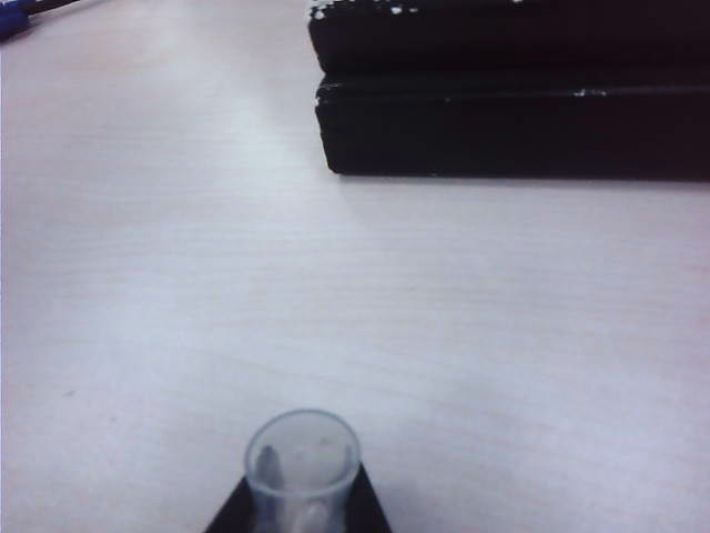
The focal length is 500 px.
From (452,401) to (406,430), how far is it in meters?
0.01

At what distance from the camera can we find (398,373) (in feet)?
0.39

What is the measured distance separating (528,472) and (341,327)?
0.180 feet

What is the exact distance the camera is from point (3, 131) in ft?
0.76

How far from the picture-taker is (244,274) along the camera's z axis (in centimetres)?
14.9

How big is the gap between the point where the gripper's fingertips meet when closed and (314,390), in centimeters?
2.7

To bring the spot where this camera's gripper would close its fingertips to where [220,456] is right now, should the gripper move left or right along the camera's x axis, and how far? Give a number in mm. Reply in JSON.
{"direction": "left", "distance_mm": 24}

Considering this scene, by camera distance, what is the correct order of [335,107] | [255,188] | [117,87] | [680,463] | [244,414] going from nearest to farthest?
[680,463] < [244,414] < [335,107] < [255,188] < [117,87]

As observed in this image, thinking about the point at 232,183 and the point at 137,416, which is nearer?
the point at 137,416

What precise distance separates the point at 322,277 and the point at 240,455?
0.05 meters

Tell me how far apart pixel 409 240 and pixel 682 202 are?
0.238ft

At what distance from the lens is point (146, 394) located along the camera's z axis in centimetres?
13.0

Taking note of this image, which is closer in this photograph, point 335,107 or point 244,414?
point 244,414

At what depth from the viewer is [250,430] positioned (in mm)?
119

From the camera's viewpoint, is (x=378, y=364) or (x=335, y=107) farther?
(x=335, y=107)

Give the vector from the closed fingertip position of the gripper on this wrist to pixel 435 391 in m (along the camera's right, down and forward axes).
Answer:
(0.026, -0.008, 0.020)

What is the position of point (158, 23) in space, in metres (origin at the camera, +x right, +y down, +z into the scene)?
(-0.108, -0.128, 0.269)

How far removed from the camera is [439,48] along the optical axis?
0.13m

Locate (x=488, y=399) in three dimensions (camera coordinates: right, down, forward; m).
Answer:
(0.028, 0.030, 0.112)

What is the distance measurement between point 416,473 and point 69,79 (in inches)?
9.87

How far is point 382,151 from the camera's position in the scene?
15.3 cm

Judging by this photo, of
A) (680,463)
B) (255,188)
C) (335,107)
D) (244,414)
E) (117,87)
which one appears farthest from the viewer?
(117,87)

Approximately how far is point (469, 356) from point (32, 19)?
345mm

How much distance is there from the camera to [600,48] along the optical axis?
0.409 ft

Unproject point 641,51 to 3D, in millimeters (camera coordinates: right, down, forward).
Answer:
(68, -52, 122)

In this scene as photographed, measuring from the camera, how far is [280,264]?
0.15m
